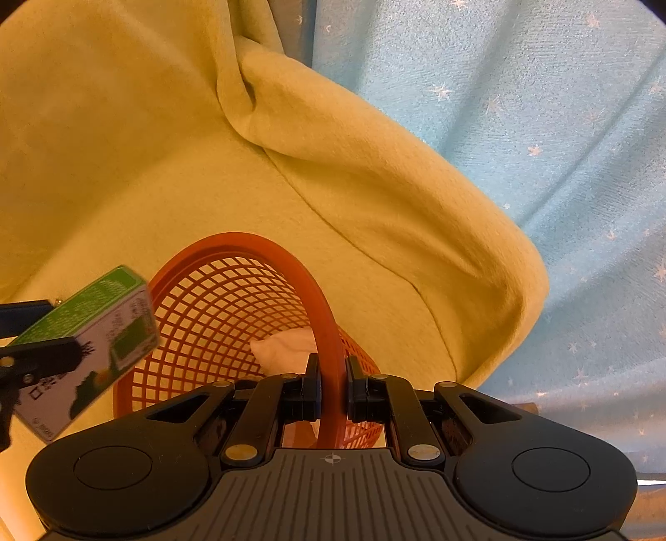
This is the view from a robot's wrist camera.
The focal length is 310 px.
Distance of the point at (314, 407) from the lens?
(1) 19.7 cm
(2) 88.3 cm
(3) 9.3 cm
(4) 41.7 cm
3

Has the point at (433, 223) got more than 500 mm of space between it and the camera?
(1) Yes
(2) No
2

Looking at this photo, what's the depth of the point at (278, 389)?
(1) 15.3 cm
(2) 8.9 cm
2

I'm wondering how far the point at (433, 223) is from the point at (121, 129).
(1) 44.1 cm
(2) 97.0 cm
1

